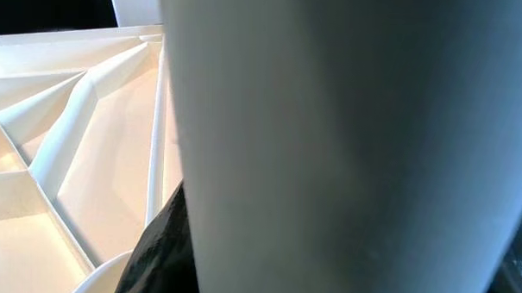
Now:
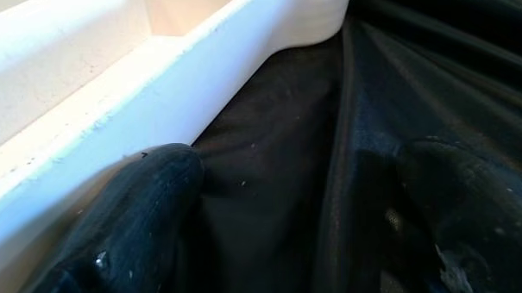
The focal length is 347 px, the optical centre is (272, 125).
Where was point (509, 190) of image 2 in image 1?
on the gripper
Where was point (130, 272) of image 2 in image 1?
on the gripper
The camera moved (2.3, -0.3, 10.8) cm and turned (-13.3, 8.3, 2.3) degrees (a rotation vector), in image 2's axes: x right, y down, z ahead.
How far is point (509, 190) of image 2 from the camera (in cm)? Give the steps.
In image 1: it moves with the camera, so can't triangulate
Depth: about 6.3 cm
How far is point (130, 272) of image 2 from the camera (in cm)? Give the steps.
In image 1: it moves with the camera, so can't triangulate
Depth: about 6.0 cm
